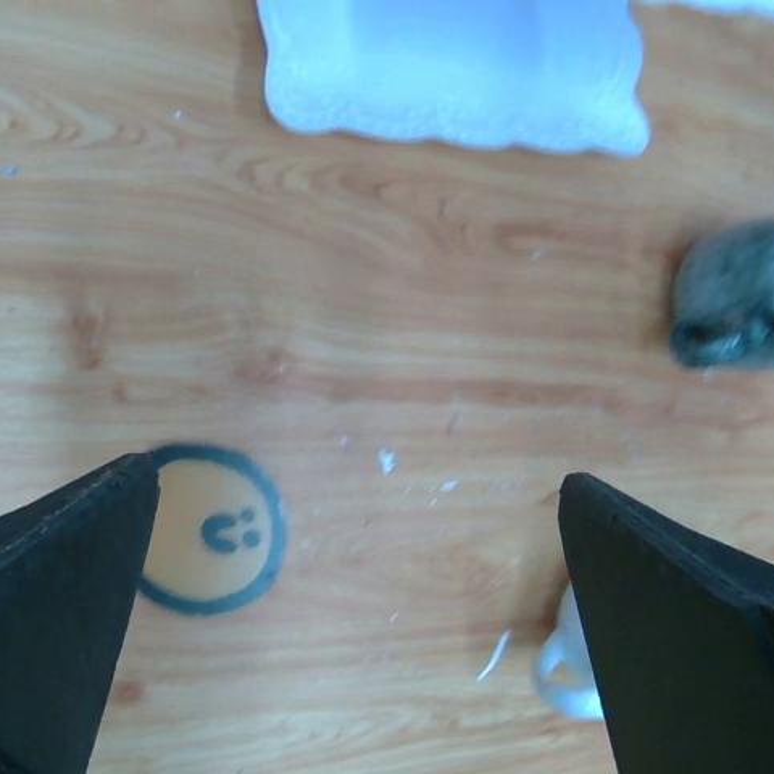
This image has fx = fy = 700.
Prompt: Shifting the gripper to the camera's right: is that moving closer to the dark mug?
Response: yes

Prompt: Would the yellow smiley coaster @ (216, 552) appear on the right or left if this photo were shown unmirrored?
Response: left

